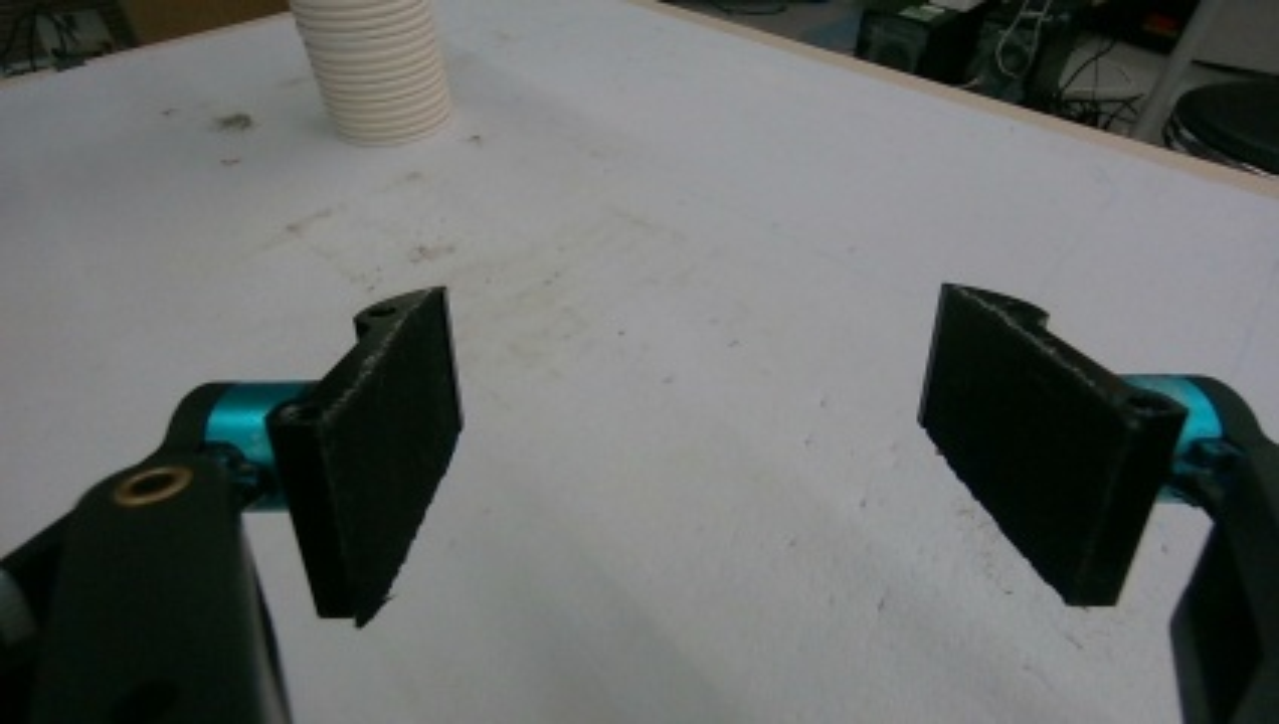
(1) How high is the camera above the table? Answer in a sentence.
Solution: The camera is at 175 mm.
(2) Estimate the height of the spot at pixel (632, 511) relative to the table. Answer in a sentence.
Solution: Its height is 0 mm.
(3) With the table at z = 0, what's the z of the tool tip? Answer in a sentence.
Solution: The tips are 92 mm up.
